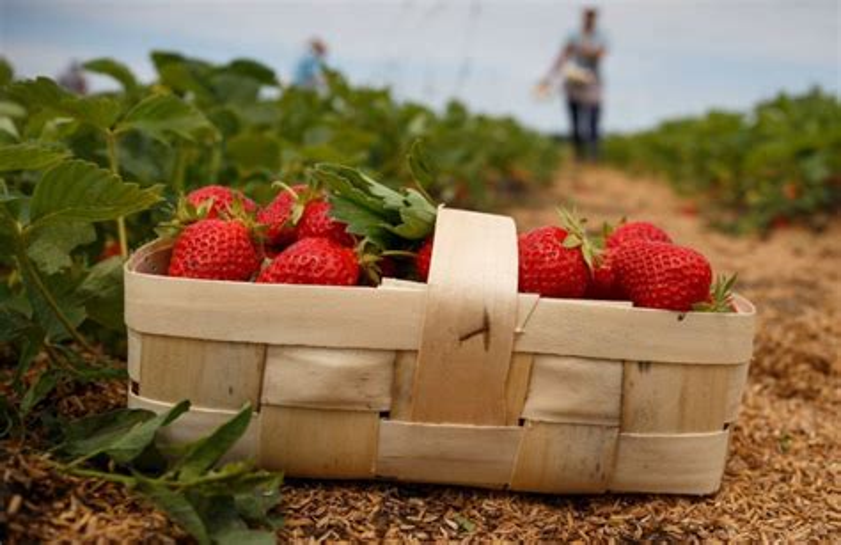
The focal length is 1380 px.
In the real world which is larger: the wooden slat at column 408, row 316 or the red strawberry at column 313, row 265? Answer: The wooden slat.
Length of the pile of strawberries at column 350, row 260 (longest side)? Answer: Approx. 21.1 cm.
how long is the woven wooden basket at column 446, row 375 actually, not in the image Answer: Approx. 22.8 cm.
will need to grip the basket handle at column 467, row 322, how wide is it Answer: Approx. 3.4 cm.
